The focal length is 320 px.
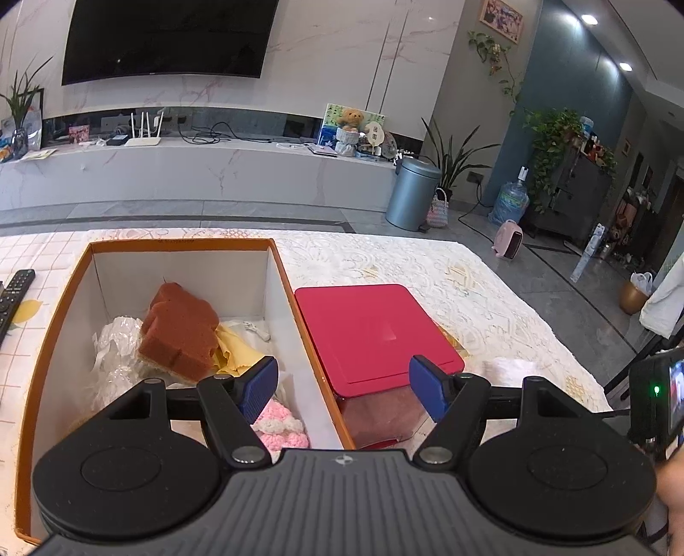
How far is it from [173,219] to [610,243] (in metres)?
4.767

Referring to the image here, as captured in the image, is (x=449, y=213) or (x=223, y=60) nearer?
(x=223, y=60)

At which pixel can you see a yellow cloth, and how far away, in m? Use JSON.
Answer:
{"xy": [237, 351], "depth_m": 0.310}

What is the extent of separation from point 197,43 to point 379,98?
1139 millimetres

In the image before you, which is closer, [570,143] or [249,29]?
[249,29]

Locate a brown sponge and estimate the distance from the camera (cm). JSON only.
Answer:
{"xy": [180, 334], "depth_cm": 25.9}

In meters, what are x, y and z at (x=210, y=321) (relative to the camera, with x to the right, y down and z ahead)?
(-0.138, 0.036, 0.315)

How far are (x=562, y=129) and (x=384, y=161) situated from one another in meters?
1.725

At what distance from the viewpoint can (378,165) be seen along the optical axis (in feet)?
5.824

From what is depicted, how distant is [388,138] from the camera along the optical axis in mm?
1895

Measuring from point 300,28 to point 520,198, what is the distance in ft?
6.798

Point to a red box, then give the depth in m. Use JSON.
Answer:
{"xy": [372, 329], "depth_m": 0.256}

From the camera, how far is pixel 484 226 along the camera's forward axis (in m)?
2.329

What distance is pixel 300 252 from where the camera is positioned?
1.832 feet

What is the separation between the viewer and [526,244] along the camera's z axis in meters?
2.313

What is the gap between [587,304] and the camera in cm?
171.4

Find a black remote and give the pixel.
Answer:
[15,291]

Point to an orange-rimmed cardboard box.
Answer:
(64, 308)

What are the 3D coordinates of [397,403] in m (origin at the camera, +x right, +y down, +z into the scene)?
(0.043, 0.090, 0.233)

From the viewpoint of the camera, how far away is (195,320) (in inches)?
11.46

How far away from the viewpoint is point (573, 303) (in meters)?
1.663
